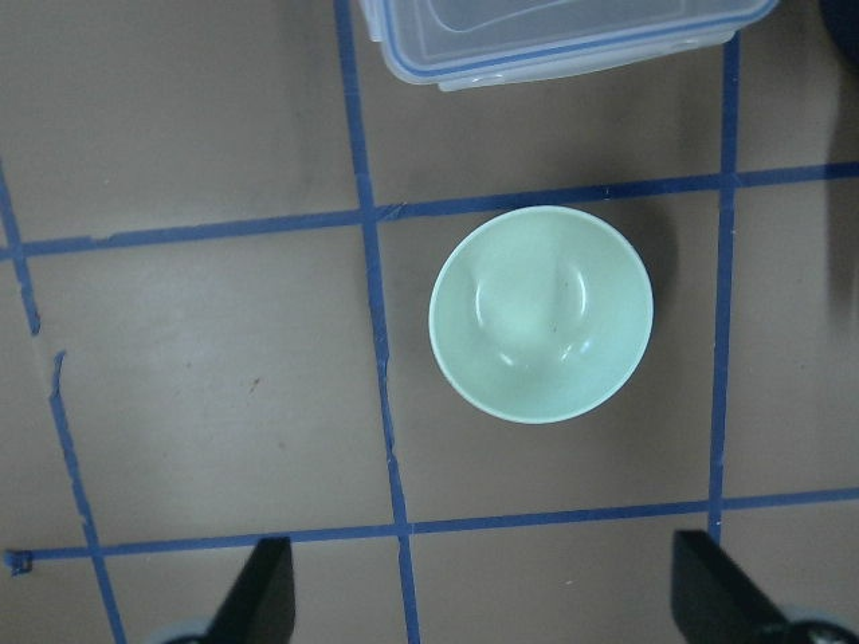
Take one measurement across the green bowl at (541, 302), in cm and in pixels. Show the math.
Physical span ≈ 13.5 cm
Edges: (461, 394), (621, 235)
Apparent span = √((621 - 461)² + (394 - 235)²) = 226 px
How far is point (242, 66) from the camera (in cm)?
39.5
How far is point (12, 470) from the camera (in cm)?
47.6
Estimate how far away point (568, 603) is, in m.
0.50
